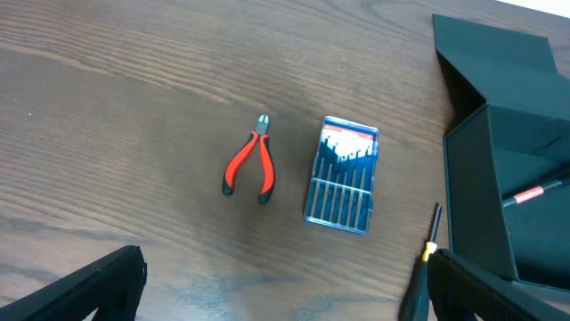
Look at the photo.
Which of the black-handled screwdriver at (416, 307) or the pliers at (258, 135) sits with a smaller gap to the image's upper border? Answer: the pliers
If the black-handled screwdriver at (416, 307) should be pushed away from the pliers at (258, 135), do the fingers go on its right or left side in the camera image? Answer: left
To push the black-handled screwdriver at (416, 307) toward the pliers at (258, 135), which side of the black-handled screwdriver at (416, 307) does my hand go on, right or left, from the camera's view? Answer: right
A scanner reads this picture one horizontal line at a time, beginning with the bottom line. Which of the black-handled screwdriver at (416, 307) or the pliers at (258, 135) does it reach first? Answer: the black-handled screwdriver
